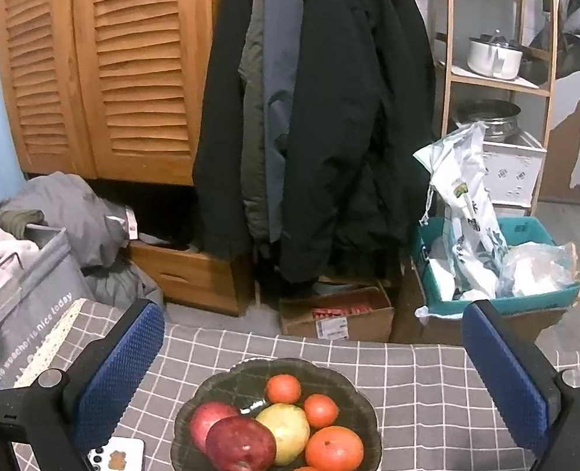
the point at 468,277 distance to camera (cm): 66.2
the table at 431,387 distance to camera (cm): 42.7
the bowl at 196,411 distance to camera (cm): 38.3
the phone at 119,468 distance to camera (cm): 34.4
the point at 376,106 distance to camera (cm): 60.9
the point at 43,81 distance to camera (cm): 74.4
